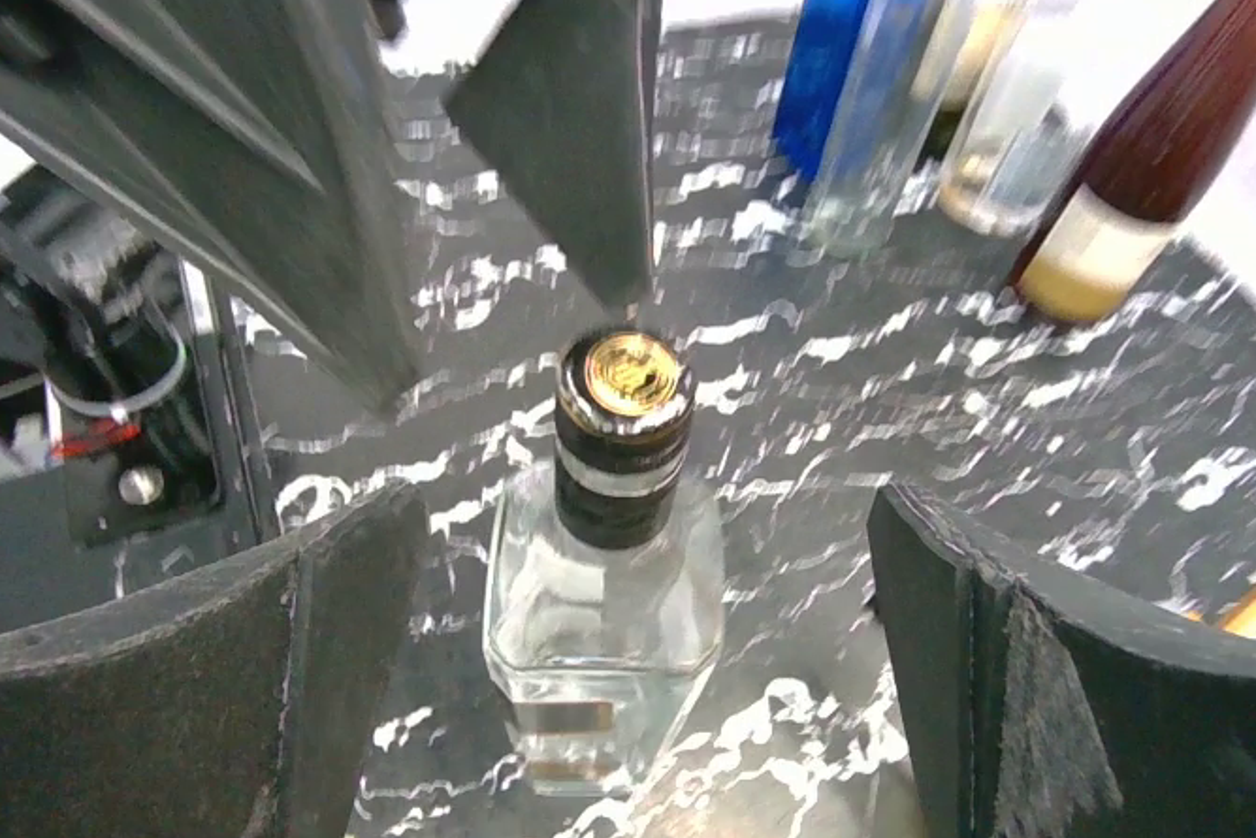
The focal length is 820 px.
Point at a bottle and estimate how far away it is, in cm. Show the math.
Pixel: (1159, 149)
Endpoints: (1134, 86), (1229, 154)
Size in pixels = √((1229 − 1134)² + (154 − 86)²) = 117 px
Real size ≈ 6.4 cm
Distance from the camera = focal length × real size ÷ size in pixels = 820 × 6.4 ÷ 117 = 44.9 cm
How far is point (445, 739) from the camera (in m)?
0.361
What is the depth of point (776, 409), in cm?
47.6
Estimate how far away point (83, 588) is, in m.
0.378
